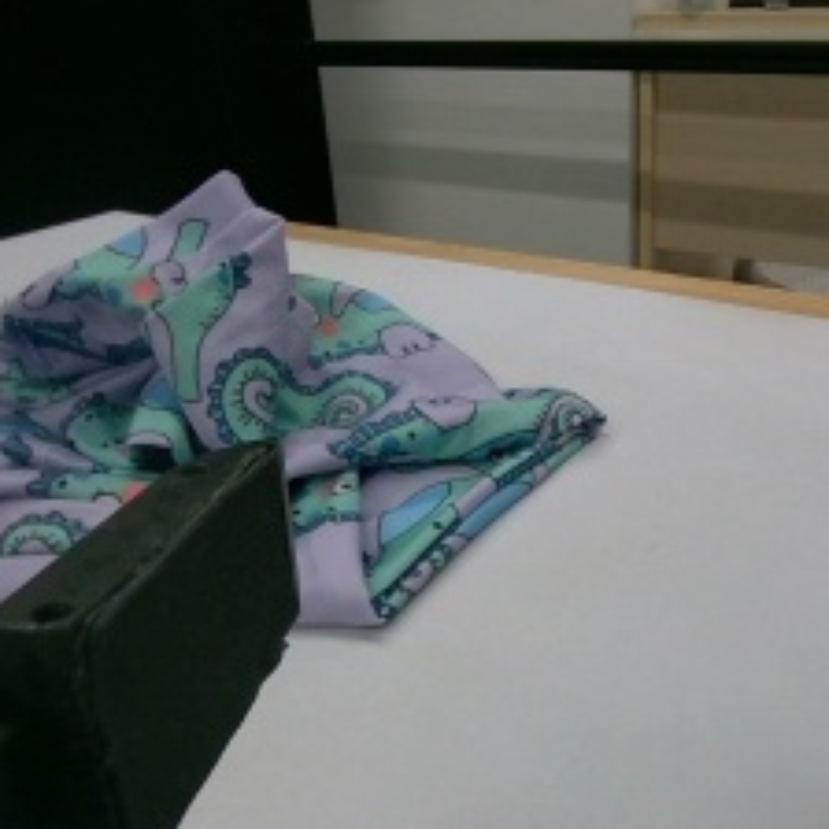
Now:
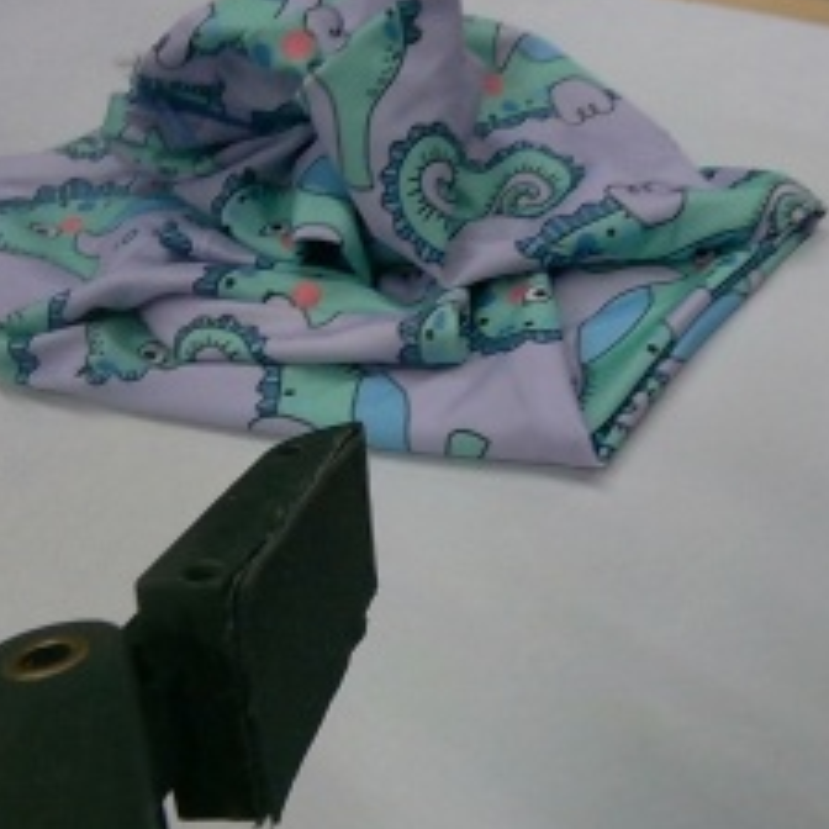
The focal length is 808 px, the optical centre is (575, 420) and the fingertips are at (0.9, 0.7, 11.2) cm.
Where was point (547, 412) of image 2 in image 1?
[334, 578]
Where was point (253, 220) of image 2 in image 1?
[97, 435]
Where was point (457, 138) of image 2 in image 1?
[280, 362]
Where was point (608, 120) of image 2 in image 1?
[428, 355]
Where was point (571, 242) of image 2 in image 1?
[377, 444]
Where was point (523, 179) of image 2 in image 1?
[345, 399]
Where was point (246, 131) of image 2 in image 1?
[101, 363]
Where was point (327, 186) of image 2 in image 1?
[163, 402]
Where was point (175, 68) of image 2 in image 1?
[39, 309]
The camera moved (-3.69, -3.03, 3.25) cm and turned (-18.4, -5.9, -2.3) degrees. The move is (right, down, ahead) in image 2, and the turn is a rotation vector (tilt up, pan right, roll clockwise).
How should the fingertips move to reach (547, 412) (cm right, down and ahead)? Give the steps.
Same point in image 1: (334, 578)
Lens distortion: small
With the camera's turn undone = (334, 578) rotated by (18.4, 5.9, 2.3) degrees = (424, 307)
Parallax in x = 424 - 547 = -123 px
Pixels from centre = 424 - 575 = -151 px
Depth = (focal length * move right - pixels from centre * move ahead) / parallax = (808 * (-3.69) - (-151) * 3.25) / (-123) = (-2981.52 - (-490.75)) / (-123) = -2490.77 / (-123) = 20.3 cm
Right of the camera = (x - centre x) * depth / focal length = (547 - 575) * 20.3 / 808 = -0.7 cm
Down from the camera = (y - centre y) * depth / focal length = (412 - 420) * 20.3 / 808 = -0.2 cm
From the fingertips = (right, down, depth) - fingertips = (-0.7, -0.2, 20.3) - (0.9, 0.7, 11.2) = (-1.6, -0.9, 9.1) cm
Would the fingertips close on that exact spot? no
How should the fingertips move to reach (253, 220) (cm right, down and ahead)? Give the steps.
Same point in image 1: (97, 435)
Lens distortion: small
With the camera's turn undone = (97, 435) rotated by (18.4, 5.9, 2.3) degrees = (188, 156)
Parallax in x = 188 - 253 = -65 px
Pixels from centre = 188 - 575 = -387 px
Depth = (focal length * move right - pixels from centre * move ahead) / parallax = (808 * (-3.69) - (-387) * 3.25) / (-65) = (-2981.52 - (-1257.75)) / (-65) = -1723.77 / (-65) = 26.5 cm
Right of the camera = (x - centre x) * depth / focal length = (253 - 575) * 26.5 / 808 = -10.6 cm
Down from the camera = (y - centre y) * depth / focal length = (220 - 420) * 26.5 / 808 = -6.6 cm
From the fingertips = (right, down, depth) - fingertips = (-10.6, -6.6, 26.5) - (0.9, 0.7, 11.2) = (-11.5, -7.3, 15.3) cm
Would the fingertips close on that exact spot? no
